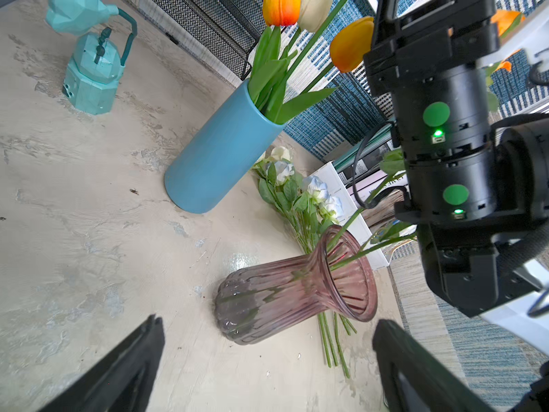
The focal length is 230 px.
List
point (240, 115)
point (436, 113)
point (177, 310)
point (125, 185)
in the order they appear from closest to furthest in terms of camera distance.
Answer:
point (436, 113) → point (240, 115) → point (177, 310) → point (125, 185)

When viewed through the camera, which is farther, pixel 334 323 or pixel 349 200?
pixel 349 200

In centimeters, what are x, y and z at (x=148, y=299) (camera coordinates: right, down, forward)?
(-16.2, 11.2, 29.5)

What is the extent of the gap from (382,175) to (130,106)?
60.7cm

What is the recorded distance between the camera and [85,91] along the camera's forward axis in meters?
0.311

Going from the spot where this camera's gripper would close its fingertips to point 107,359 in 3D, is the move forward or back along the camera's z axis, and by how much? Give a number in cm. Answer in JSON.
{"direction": "back", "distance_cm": 2.5}

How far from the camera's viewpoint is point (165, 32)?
554 mm

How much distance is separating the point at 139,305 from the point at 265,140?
0.806ft

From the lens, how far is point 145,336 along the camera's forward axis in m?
0.083

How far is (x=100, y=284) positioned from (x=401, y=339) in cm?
31.2

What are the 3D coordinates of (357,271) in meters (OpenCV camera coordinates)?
(0.100, 0.073, 0.281)

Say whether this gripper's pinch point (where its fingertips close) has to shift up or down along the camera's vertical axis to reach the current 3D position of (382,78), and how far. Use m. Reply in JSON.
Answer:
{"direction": "up", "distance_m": 0.125}

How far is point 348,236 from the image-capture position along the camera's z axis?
28.4cm

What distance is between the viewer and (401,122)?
0.543 ft

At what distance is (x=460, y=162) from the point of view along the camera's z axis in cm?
15.2

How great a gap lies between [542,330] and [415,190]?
0.487 feet

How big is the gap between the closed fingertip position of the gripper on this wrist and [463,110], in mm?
162

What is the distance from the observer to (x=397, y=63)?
5.45 inches

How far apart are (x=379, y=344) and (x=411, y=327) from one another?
0.881 metres

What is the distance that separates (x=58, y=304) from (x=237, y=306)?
0.193 m

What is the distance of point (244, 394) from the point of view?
33.0 centimetres

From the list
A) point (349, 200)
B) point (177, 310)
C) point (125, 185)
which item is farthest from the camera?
point (349, 200)

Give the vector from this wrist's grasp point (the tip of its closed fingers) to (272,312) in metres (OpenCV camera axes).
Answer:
(-0.002, 0.074, 0.190)

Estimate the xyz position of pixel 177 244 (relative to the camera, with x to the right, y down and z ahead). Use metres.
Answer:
(-0.148, 0.055, 0.351)

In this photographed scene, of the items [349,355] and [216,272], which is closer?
[216,272]

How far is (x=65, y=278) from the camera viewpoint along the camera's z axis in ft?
0.816

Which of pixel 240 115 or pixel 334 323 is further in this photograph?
pixel 334 323
